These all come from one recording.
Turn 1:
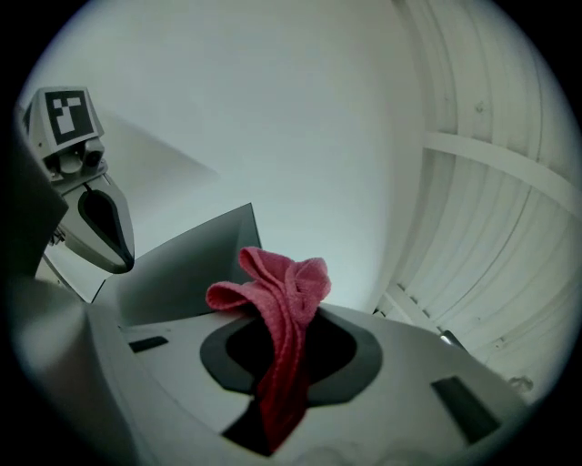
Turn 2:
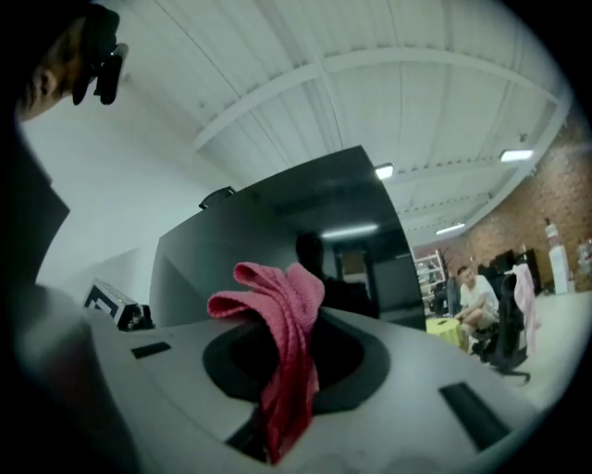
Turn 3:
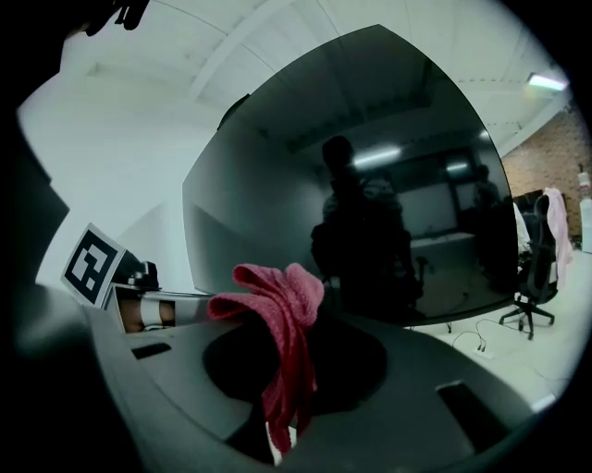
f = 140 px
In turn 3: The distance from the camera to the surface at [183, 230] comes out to 85.8 cm.
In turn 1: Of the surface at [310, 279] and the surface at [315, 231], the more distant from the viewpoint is the surface at [315, 231].
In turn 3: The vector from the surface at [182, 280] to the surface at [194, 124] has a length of 138.3 cm.
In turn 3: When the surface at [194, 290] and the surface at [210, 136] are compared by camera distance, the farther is the surface at [210, 136].
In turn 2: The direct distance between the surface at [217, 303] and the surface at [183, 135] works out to 185.6 cm.
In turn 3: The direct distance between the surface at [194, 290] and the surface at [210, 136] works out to 139.3 cm.
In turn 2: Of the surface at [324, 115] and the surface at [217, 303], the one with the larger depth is the surface at [324, 115].
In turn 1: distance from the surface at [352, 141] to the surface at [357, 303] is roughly 161.9 cm
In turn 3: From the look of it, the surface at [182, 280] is 79.5 cm from the camera.
